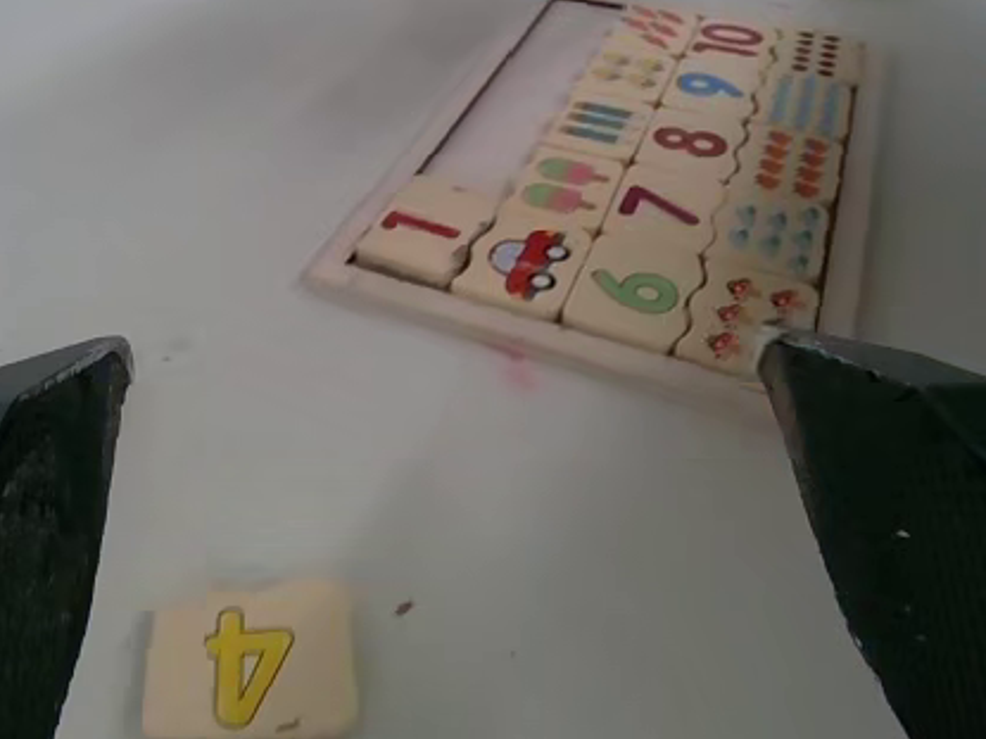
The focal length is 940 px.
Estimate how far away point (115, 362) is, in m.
0.093
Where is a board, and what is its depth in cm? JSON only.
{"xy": [531, 108], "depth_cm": 29.8}
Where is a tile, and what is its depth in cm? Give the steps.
Location: (245, 666)
Edges: (148, 668), (352, 658)
Size in the image = √((352 − 148)² + (668 − 658)²) = 204 px
Actual size ≈ 3.5 cm
Depth = focal length × actual size ÷ size in the image = 940 × 3.5 ÷ 204 = 16.1 cm
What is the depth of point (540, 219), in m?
0.250
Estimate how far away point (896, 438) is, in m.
0.077
